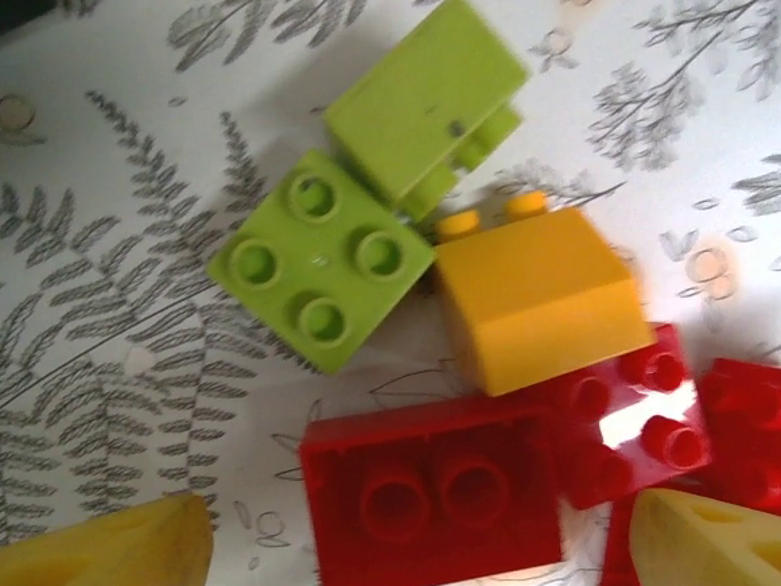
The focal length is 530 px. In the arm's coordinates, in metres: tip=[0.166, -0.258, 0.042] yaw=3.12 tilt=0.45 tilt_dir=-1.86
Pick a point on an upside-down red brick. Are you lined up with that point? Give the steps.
Upside-down red brick: at (432, 499)
Spot straight below the gripper: (414, 501)
Gap right in the picture ~ 0.004 m
Gap up in the picture ~ -0.001 m
Picture right, in the arm's axes = (cos(yaw), sin(yaw)) = (cos(3.12), sin(3.12)) = (-1.000, 0.022)
Picture up, in the arm's axes = (-sin(yaw), cos(yaw)) = (-0.022, -1.000)
Move = gap right * picture right + gap up * picture up = 0.004 * (-1.000, 0.022) + (-0.001) * (-0.022, -1.000) = (-0.004, 0.001) m
Target = tip + move = (0.166, -0.258) + (-0.004, 0.001) = (0.162, -0.257) m
Distance to move = sqrt((-0.004)**2 + 0.001**2) = 0.004 m
Lined up (within 0.02 m)? 0.004 < 0.02, so yes
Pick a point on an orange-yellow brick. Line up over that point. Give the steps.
Orange-yellow brick: at (541, 297)
Spot straight below the gripper: (414, 501)
Gap right in the picture ~ 0.022 m
Gap up in the picture ~ 0.038 m
Picture right, in the arm's axes = (cos(yaw), sin(yaw)) = (cos(3.12), sin(3.12)) = (-1.000, 0.022)
Picture up, in the arm's axes = (-sin(yaw), cos(yaw)) = (-0.022, -1.000)
Move = gap right * picture right + gap up * picture up = 0.022 * (-1.000, 0.022) + 0.038 * (-0.022, -1.000) = (-0.023, -0.038) m
Target = tip + move = (0.166, -0.258) + (-0.023, -0.038) = (0.143, -0.296) m
Distance to move = sqrt((-0.023)**2 + (-0.038)**2) = 0.044 m
Lined up to begin with (within 0.02 m)? 0.044 >= 0.02, so no
